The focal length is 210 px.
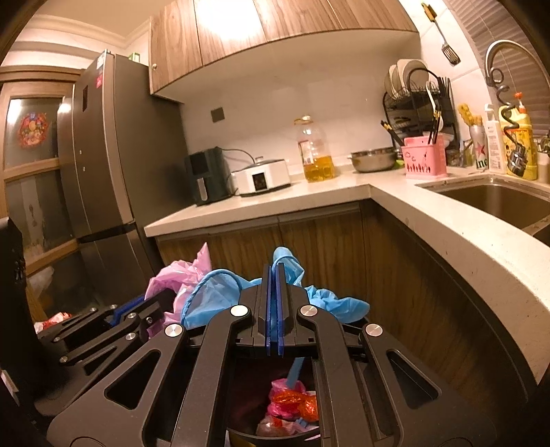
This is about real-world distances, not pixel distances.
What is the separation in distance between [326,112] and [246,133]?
0.505 m

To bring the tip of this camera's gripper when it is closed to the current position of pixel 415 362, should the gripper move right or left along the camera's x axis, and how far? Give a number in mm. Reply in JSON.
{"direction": "right", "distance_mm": 46}

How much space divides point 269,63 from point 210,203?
2.871 ft

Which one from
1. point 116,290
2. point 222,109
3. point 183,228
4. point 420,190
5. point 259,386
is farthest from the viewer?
point 222,109

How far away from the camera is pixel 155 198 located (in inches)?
38.48

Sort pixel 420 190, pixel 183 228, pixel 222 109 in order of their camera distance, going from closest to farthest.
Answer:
pixel 420 190, pixel 183 228, pixel 222 109

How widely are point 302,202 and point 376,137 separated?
77.3 cm

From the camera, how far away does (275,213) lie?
2.399 ft

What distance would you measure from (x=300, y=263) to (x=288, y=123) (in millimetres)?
828

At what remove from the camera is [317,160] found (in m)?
0.971

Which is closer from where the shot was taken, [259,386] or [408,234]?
[259,386]

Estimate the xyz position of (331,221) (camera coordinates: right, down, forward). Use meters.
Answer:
(0.206, 0.008, 0.711)

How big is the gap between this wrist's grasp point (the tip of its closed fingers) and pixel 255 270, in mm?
717

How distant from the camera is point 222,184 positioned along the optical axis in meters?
1.141

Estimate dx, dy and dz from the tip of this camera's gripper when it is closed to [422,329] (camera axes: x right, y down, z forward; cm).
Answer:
(32.3, 20.3, 18.7)

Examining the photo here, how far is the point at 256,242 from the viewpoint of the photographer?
31.03 inches

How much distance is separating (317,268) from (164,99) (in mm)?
1316

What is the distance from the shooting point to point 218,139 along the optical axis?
1.261m

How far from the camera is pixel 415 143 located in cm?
52.8

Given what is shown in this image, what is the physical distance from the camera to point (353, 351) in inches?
2.39

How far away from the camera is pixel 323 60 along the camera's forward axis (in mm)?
992

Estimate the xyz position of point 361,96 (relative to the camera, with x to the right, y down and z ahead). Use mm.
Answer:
(536, -733, 1020)

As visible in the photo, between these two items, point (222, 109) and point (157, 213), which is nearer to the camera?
point (157, 213)

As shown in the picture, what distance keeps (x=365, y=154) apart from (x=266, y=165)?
0.486 metres

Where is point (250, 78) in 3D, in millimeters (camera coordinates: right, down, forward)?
(-141, -895, 1112)

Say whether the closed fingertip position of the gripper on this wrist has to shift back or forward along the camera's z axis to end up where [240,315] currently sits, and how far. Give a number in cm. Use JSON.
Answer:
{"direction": "back", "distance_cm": 5.6}
